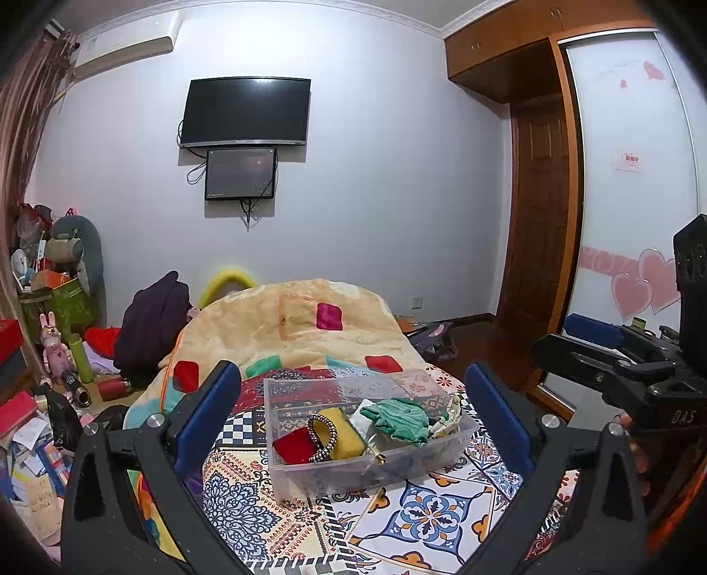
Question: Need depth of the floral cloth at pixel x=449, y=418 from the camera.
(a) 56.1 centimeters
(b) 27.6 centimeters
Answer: (b) 27.6 centimeters

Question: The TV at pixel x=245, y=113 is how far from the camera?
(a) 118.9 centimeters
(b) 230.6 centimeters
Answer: (a) 118.9 centimeters

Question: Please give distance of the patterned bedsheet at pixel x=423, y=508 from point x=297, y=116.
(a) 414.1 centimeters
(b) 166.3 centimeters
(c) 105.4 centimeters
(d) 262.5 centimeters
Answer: (b) 166.3 centimeters

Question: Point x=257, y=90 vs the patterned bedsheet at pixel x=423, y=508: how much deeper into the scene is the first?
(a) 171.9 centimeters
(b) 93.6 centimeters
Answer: (b) 93.6 centimeters

